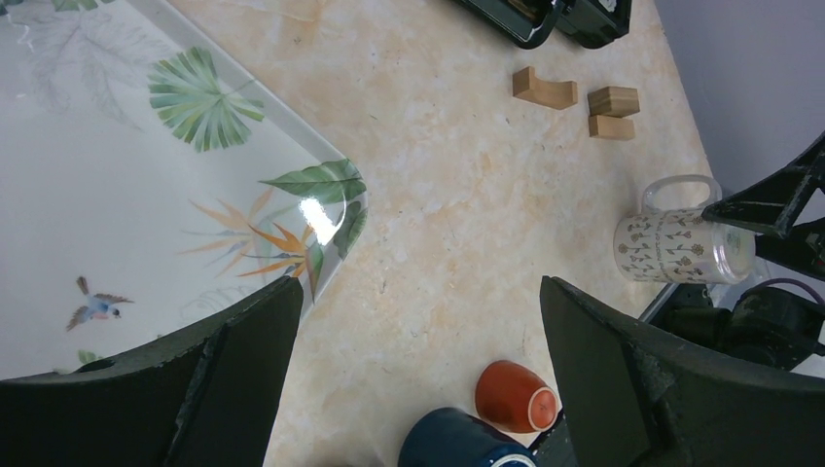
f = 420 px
Input: Placing a thin print of this photo face down on a lightbox and looking down through the paper, which side would the leaf-print tray at (181, 197) appear on: left or right?
Output: right
Input: Facing the same way as the lens, would the leaf-print tray at (181, 197) be off to your left or right?
Output: left
